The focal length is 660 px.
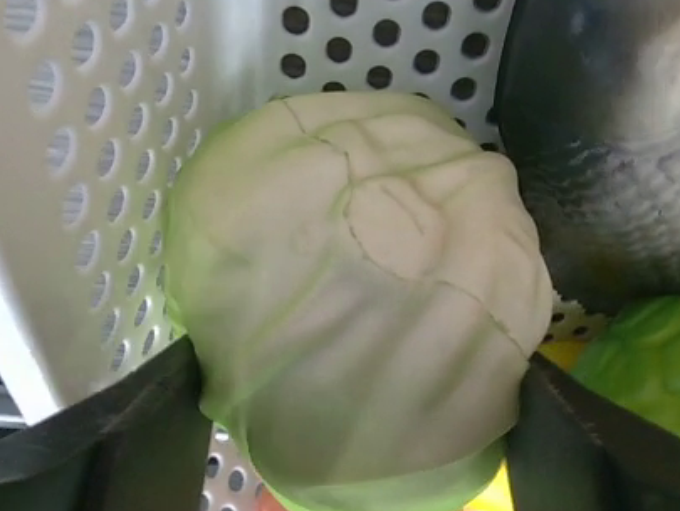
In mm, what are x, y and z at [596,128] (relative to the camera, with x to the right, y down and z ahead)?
(49, -24, 124)

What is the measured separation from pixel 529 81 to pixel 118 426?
9.3 centimetres

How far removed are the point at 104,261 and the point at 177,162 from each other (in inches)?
1.22

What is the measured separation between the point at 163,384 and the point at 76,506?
3.5 cm

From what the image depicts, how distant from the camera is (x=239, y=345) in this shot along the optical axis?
0.388 ft

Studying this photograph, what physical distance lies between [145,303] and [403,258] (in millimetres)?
64

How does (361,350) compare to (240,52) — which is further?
(240,52)

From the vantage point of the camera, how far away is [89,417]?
0.094 meters

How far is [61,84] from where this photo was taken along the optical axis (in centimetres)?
10.0

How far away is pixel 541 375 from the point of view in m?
0.113

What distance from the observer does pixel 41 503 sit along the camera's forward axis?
0.068m

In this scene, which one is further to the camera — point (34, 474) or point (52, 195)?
point (52, 195)

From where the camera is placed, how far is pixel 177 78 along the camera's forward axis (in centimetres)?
13.7

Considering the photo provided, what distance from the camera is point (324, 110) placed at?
0.131 m

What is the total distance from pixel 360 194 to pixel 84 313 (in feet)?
0.180

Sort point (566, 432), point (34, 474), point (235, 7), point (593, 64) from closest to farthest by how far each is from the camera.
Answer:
1. point (34, 474)
2. point (566, 432)
3. point (593, 64)
4. point (235, 7)

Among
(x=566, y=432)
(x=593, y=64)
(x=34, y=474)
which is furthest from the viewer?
(x=593, y=64)

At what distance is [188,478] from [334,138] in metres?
0.068

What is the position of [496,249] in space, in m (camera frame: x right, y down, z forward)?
(0.029, -0.001, 0.120)

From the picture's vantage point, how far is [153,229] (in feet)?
0.466

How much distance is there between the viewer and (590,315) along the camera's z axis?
17.1 centimetres

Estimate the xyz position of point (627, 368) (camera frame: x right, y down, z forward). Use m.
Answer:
(0.062, 0.025, 0.139)

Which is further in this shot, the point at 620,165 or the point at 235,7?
the point at 235,7
